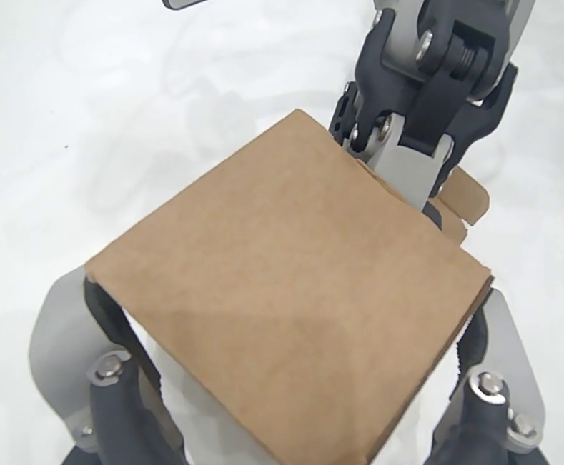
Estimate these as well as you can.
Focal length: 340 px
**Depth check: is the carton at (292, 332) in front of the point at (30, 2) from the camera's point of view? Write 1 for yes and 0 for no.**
1

